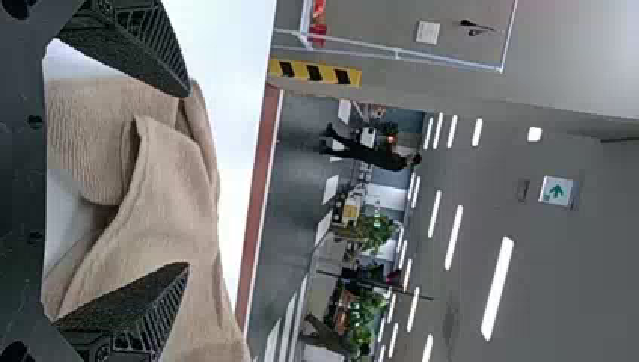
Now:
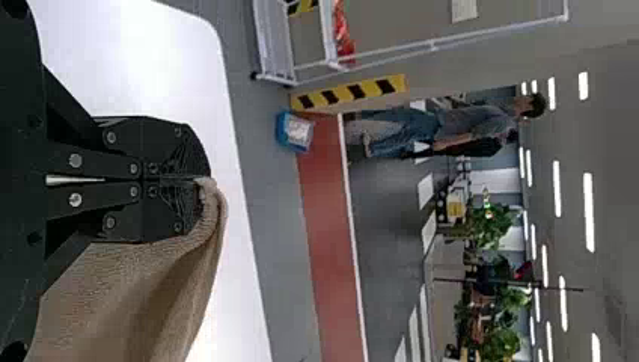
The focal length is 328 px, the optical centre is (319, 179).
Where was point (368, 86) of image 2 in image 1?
[326, 72]
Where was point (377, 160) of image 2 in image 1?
[300, 147]
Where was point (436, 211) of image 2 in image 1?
[333, 211]
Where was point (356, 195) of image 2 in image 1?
[275, 174]
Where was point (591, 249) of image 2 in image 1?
[447, 267]
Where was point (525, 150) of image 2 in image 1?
[417, 176]
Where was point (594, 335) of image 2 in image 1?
[430, 336]
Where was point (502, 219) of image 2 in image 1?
[385, 230]
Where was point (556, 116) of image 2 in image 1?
[449, 155]
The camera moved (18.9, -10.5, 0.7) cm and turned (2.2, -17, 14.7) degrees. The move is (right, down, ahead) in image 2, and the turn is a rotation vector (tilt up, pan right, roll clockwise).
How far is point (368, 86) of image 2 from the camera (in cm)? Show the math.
In image 1: (326, 72)
Lens distortion: small
Corrected for the turn = (326, 72) rotated by (-2.2, 17, -14.7) degrees = (398, 71)
Parallax in x = 398 - 368 = 30 px
Pixels from centre = 398 - 319 = 79 px
Depth = (focal length * move right - pixels from centre * move ahead) / parallax = (328 * 18.9 - 79 * 0.7) / 30 = (6199.2 - 55.3) / 30 = 6143.9 / 30 = 204.8 cm
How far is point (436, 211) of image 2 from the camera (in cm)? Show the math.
In image 1: (333, 211)
Lens distortion: small
Corrected for the turn = (333, 211) rotated by (-2.2, 17, -14.7) degrees = (444, 208)
Parallax in x = 444 - 436 = 8 px, too small to triangulate
Depth by eye ≈ 824.2 cm
